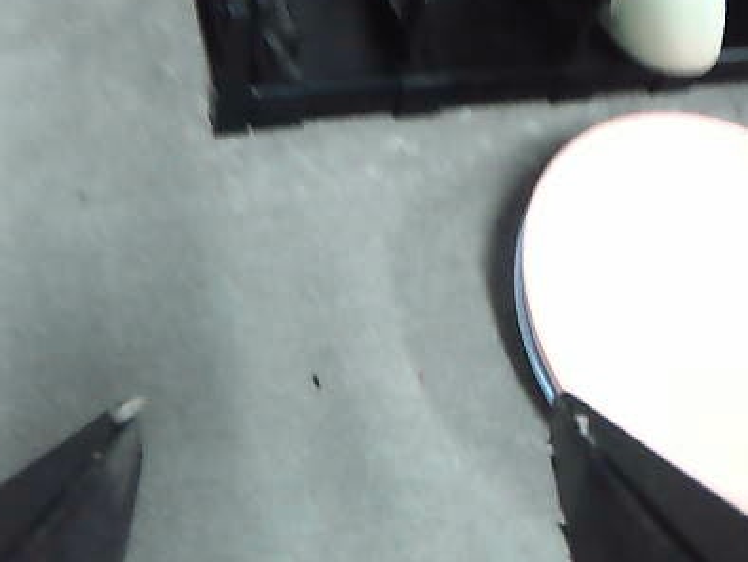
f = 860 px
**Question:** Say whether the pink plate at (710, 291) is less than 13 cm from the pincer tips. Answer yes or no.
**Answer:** no

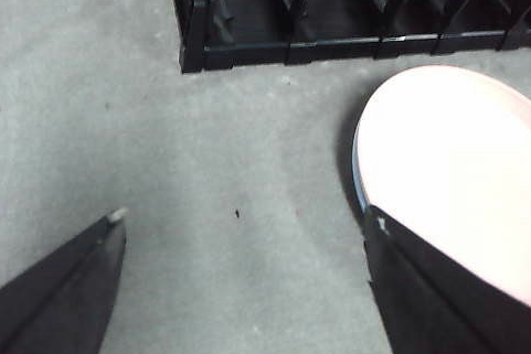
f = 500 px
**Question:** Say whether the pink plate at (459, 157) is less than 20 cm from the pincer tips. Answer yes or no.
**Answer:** no

